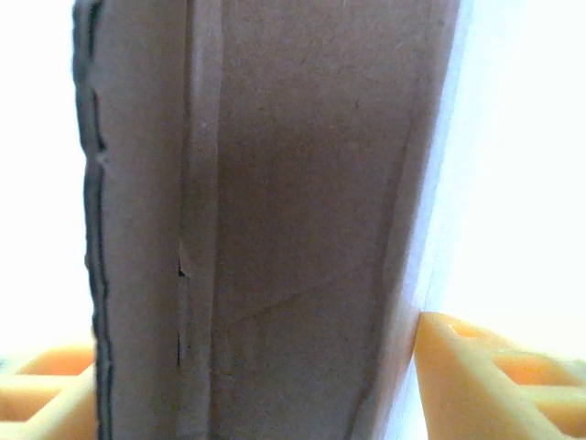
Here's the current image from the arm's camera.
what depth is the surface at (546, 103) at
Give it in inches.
5.9 in.

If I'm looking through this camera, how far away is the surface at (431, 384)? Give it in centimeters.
8.2 cm.

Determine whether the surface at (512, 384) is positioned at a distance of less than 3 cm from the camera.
No.

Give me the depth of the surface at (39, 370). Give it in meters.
0.067 m.

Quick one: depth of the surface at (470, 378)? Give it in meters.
0.066 m.

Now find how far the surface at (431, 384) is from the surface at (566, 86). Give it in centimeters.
13.9 cm.

